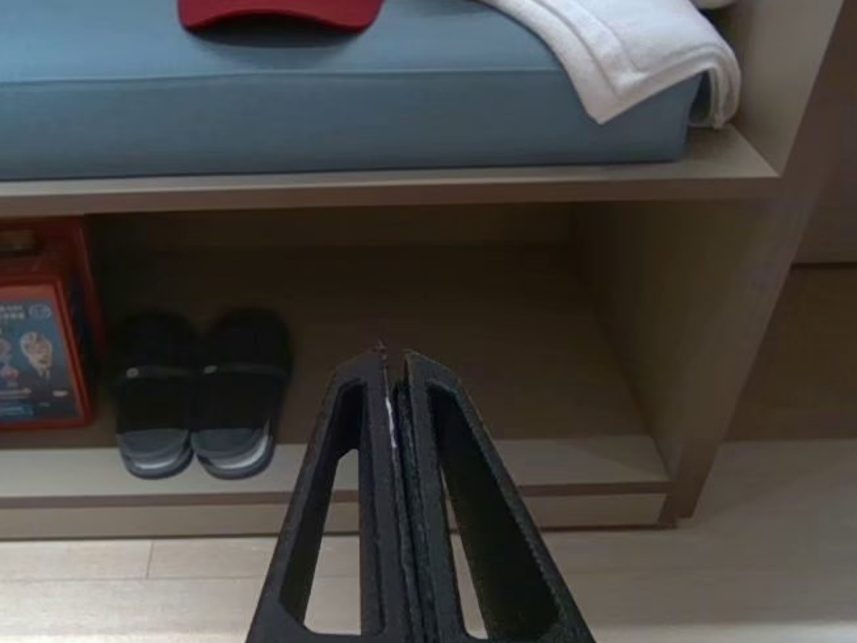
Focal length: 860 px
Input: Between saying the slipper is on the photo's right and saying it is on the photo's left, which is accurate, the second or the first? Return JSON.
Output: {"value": "the second"}
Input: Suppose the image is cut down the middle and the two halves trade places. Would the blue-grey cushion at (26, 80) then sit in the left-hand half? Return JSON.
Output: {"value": "no"}
